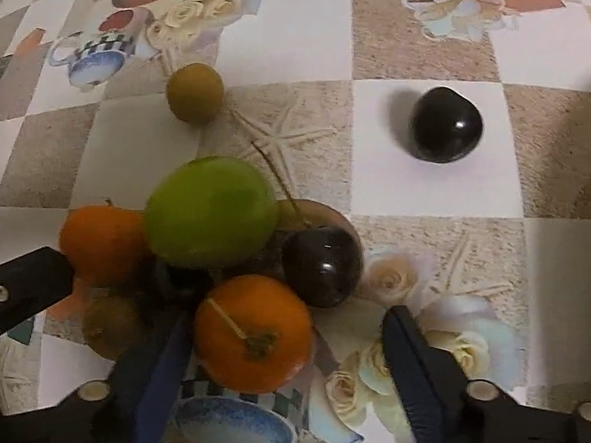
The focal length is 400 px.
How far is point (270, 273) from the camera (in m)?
0.15
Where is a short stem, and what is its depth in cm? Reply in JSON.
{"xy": [229, 320], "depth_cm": 10.8}
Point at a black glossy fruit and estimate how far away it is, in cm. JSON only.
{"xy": [447, 125], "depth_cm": 13.0}
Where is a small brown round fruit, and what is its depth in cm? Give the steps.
Position in the image: (194, 92)
Opposite edges: (168, 104), (224, 87)
Size in pixels = √((224 − 168)² + (104 − 87)²) = 59 px
Physical size ≈ 2.5 cm
Depth = focal length × physical size ÷ size in pixels = 400 × 2.5 ÷ 59 = 16.9 cm
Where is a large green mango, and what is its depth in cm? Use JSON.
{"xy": [211, 211], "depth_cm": 11.2}
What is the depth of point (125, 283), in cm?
13.9
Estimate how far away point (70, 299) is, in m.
0.16
